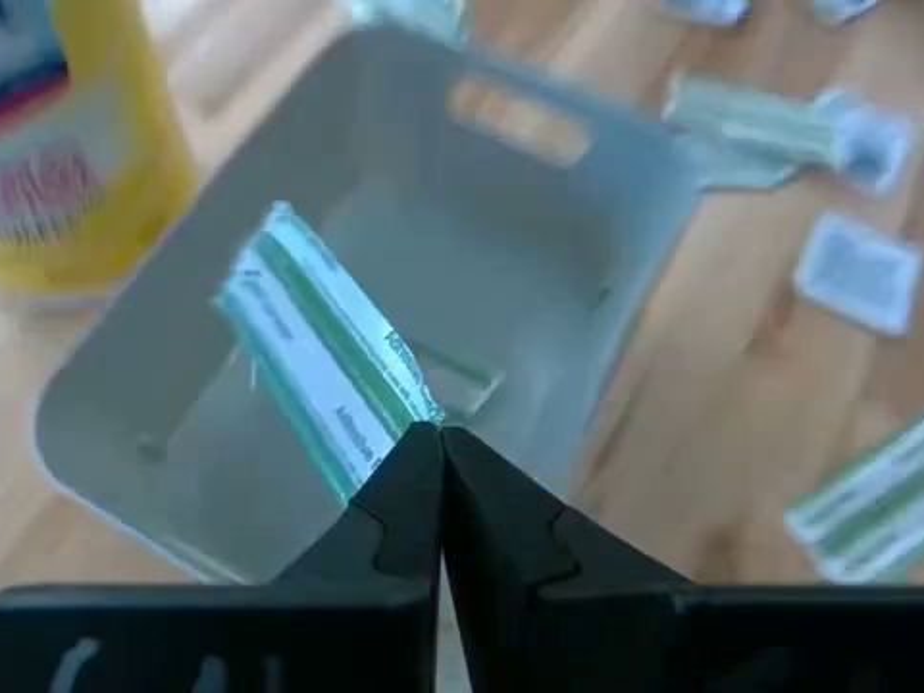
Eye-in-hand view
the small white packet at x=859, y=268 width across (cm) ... 5.1
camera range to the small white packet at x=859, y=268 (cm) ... 28.3
